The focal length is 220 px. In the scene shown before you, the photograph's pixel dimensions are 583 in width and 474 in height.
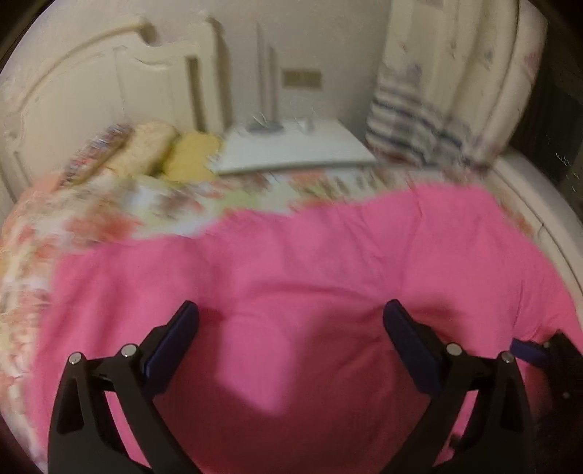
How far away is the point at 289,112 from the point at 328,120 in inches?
7.33

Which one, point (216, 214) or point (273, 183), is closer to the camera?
point (216, 214)

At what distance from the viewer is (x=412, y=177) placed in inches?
14.16

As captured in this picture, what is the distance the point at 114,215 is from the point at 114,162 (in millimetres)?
491

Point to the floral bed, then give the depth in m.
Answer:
(109, 215), 0.256 m

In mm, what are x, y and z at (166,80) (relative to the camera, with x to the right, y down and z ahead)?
(-509, -657, 642)

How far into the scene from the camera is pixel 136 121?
29.00 inches

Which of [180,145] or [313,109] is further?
[313,109]

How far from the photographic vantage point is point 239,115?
880mm

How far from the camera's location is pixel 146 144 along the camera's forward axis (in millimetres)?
645

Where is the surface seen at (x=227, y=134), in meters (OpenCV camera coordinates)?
(-0.260, -0.437, 0.837)

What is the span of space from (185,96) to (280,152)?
506 mm

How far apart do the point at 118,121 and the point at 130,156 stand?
38.6 centimetres

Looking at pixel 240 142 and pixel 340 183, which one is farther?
pixel 240 142

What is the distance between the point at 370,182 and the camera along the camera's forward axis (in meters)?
0.338

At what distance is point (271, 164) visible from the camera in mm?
662

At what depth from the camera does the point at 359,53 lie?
71.6 centimetres

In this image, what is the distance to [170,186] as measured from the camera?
0.334 meters
